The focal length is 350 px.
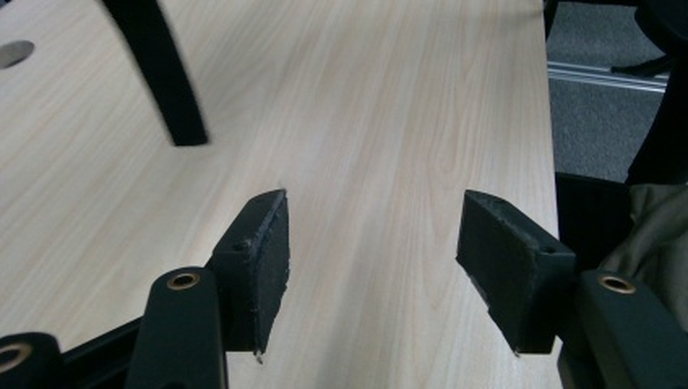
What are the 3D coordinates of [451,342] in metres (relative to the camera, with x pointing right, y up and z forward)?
(0.057, -0.079, 0.187)

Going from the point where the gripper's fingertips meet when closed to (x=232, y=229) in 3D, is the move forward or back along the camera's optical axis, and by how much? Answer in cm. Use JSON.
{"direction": "back", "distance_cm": 3.3}

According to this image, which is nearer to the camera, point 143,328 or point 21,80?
point 143,328

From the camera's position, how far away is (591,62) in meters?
1.25

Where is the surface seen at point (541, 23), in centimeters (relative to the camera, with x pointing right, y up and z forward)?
(19.0, 16.5, 33.7)

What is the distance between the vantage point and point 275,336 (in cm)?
19.3

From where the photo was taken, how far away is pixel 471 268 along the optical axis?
0.10 m

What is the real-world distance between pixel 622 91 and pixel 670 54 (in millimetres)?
1084

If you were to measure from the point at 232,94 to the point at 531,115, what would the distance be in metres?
0.24

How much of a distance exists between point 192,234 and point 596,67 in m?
1.49

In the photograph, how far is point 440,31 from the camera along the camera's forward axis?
338 mm

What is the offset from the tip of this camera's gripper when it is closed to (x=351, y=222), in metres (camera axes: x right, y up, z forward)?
(-0.005, -0.011, 0.116)

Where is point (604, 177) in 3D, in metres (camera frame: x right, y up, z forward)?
(0.736, 0.049, 0.989)

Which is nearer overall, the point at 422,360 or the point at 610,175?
the point at 422,360

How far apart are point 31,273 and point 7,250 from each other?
0.03 meters

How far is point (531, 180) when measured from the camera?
0.24m

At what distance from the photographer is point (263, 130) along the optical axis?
279mm

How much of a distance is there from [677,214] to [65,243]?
473 millimetres

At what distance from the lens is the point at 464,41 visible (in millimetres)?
328

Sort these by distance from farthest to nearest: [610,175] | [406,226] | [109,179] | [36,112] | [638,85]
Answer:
[638,85] > [610,175] > [36,112] > [109,179] > [406,226]

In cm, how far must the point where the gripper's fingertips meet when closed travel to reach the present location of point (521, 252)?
4.8

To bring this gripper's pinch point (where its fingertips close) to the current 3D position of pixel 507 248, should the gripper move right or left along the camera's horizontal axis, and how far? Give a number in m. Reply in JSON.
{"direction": "right", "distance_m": 0.028}

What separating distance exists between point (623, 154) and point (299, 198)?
1167mm

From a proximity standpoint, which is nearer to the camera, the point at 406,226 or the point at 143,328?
the point at 143,328

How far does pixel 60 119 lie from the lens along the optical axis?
0.30 meters

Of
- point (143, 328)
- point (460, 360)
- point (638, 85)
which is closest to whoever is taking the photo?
point (143, 328)

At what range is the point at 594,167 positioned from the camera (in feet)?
3.32
